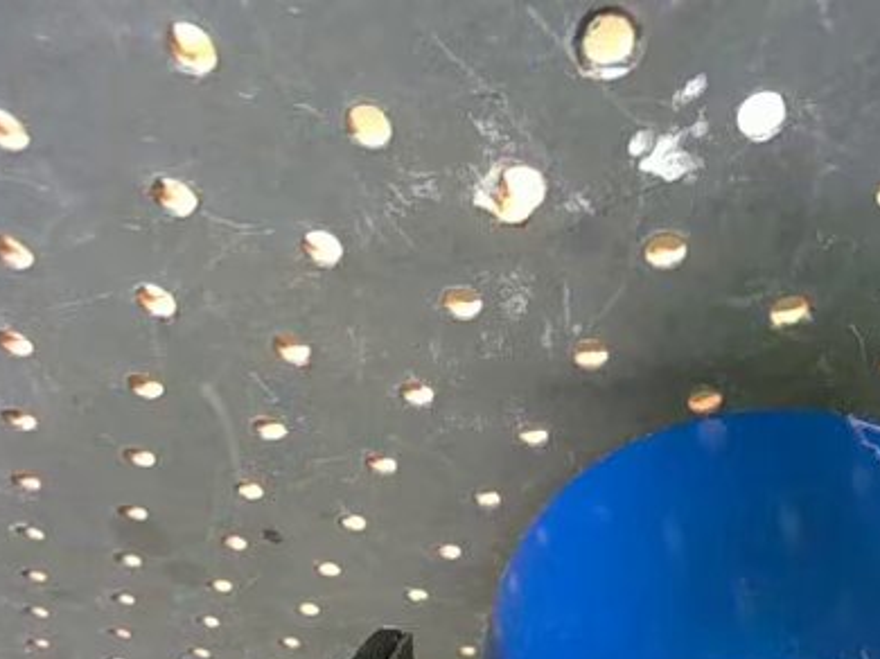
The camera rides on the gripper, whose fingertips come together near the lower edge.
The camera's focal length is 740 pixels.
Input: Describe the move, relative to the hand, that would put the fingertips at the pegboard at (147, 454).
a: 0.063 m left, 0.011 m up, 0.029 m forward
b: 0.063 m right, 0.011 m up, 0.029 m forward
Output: a
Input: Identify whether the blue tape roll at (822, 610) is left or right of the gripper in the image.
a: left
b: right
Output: b
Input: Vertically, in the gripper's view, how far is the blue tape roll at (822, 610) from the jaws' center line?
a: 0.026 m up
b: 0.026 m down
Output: a
